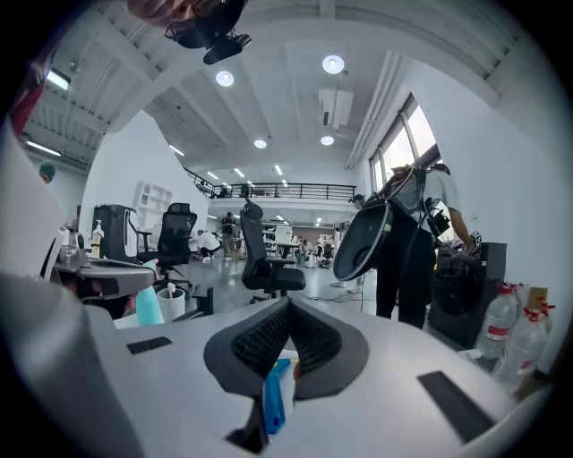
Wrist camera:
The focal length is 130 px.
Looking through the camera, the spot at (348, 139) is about 4.90 m away.
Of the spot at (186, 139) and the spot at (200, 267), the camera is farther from the spot at (186, 139).
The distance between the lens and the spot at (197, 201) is 4.56 m.
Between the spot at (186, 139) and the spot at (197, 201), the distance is 4.36 m.
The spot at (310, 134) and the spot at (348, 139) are 1.72 m apart.
